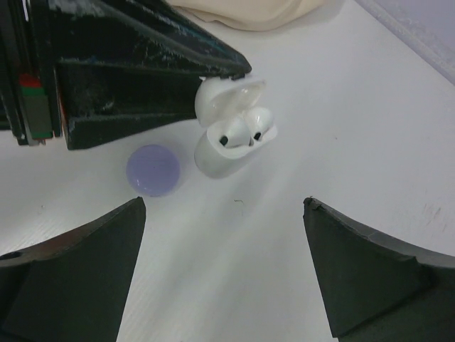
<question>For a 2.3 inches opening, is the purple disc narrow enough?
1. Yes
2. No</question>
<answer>1</answer>
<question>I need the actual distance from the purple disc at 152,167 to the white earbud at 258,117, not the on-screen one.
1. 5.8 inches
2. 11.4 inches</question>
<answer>1</answer>
